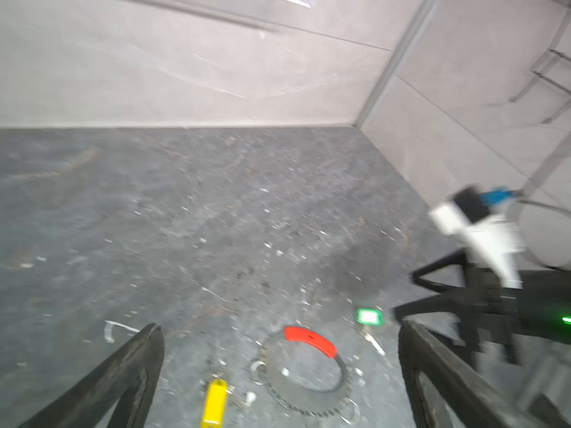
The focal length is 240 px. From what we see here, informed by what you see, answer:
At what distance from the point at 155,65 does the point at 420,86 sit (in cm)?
70.8

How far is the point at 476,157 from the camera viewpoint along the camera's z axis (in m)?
0.63

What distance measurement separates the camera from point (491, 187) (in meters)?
0.61

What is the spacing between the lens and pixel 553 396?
0.44m

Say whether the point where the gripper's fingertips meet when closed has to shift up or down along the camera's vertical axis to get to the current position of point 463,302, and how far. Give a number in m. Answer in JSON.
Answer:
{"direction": "down", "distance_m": 0.026}

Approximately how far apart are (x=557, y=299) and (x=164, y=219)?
1.561 feet

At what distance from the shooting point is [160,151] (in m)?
0.48

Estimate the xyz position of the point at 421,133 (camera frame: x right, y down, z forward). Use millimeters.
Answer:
(413, -232, 728)

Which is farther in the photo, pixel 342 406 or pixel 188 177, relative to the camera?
pixel 188 177

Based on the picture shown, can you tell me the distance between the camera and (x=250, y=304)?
1.200ft

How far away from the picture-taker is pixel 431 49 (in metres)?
0.66

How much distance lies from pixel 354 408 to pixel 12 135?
0.68 meters

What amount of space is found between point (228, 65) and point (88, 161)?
0.34 m

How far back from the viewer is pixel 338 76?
2.262 ft

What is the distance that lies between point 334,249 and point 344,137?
0.43m

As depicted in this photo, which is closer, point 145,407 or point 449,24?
point 145,407

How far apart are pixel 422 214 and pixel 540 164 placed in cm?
24.8

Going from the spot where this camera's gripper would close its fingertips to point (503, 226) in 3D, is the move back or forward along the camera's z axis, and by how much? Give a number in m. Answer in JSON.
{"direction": "forward", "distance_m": 0.142}

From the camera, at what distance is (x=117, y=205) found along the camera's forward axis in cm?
38.8

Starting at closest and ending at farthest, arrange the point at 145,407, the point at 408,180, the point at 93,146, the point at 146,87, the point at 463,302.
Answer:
the point at 145,407, the point at 463,302, the point at 93,146, the point at 146,87, the point at 408,180

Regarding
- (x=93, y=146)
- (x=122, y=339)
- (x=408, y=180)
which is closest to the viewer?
(x=122, y=339)

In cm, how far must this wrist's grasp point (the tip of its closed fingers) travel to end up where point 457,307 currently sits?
20.0

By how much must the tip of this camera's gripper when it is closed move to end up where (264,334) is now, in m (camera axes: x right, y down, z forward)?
(-0.027, 0.112, 0.252)

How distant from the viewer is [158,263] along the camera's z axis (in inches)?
14.04

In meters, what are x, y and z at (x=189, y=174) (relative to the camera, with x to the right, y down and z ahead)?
(-0.193, -0.076, 0.474)

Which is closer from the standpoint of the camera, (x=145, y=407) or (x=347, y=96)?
(x=145, y=407)

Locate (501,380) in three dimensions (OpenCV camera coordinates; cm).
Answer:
(36.8, 26.5, 42.9)
